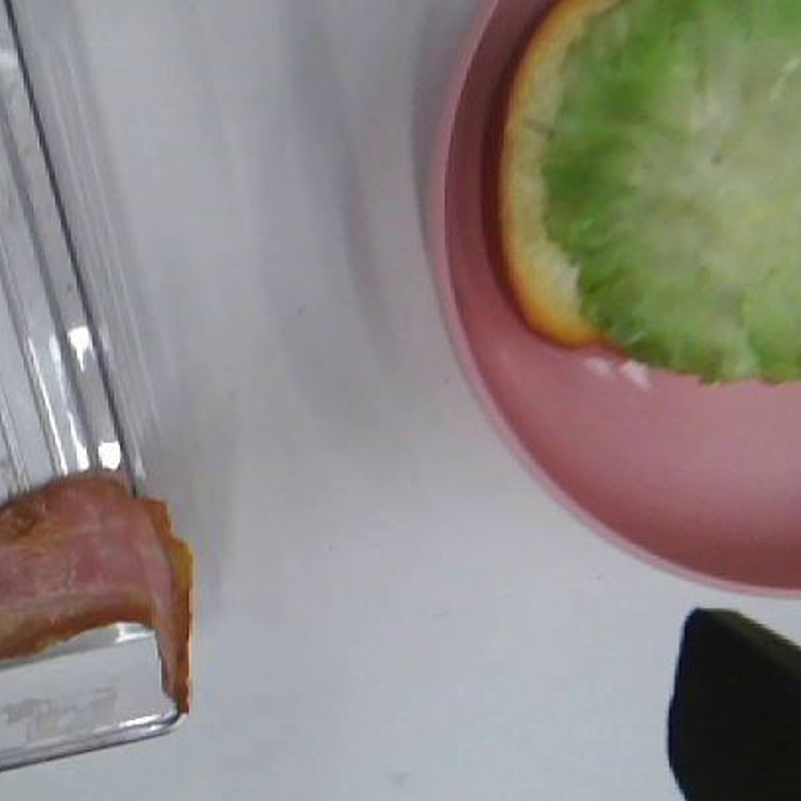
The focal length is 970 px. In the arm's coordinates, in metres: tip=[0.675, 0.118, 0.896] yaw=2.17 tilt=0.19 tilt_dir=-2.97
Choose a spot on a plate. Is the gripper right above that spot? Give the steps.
Plate: pixel (754, 487)
Where the gripper would land: (225, 433)
Error right in the image ≈ 0.153 m
Error up in the image ≈ -0.014 m
Image right, in the arm's axes = (cos(yaw), sin(yaw)) = (cos(2.17), sin(2.17)) = (-0.564, 0.826)
Image up, in the arm's axes = (-sin(yaw), cos(yaw)) = (-0.826, -0.564)
Move = error right × image right + error up × image up = 0.153 × (-0.564, 0.826) + (-0.014) × (-0.826, -0.564) = (-0.075, 0.134) m
New position = tip + move = (0.675, 0.118) + (-0.075, 0.134) = (0.600, 0.252) m
Distance to move = √((-0.075)² + 0.134²) = 0.154 m
Lined up (within 0.02 m)? 0.154 ≥ 0.02, so no
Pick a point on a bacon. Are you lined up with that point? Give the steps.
Bacon: pixel (77, 555)
Where the gripper would land: (225, 433)
Error right in the image ≈ -0.042 m
Error up in the image ≈ -0.033 m
Image right, in the arm's axes = (cos(yaw), sin(yaw)) = (cos(2.17), sin(2.17)) = (-0.564, 0.826)
Image up, in the arm's axes = (-sin(yaw), cos(yaw)) = (-0.826, -0.564)
Move = error right × image right + error up × image up = -0.042 × (-0.564, 0.826) + (-0.033) × (-0.826, -0.564) = (0.051, -0.016) m
New position = tip + move = (0.675, 0.118) + (0.051, -0.016) = (0.726, 0.102) m
Distance to move = √(0.051² + (-0.016)²) = 0.053 m
Lined up (within 0.02 m)? 0.053 ≥ 0.02, so no
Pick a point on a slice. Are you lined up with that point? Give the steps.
Slice: pixel (707, 187)
Where the gripper would land: (225, 433)
Error right in the image ≈ 0.120 m
Error up in the image ≈ 0.069 m
Image right, in the arm's axes = (cos(yaw), sin(yaw)) = (cos(2.17), sin(2.17)) = (-0.564, 0.826)
Image up, in the arm's axes = (-sin(yaw), cos(yaw)) = (-0.826, -0.564)
Move = error right × image right + error up × image up = 0.120 × (-0.564, 0.826) + 0.069 × (-0.826, -0.564) = (-0.125, 0.060) m
New position = tip + move = (0.675, 0.118) + (-0.125, 0.060) = (0.550, 0.178) m
Distance to move = √((-0.125)² + 0.060²) = 0.139 m
Lined up (within 0.02 m)? 0.139 ≥ 0.02, so no
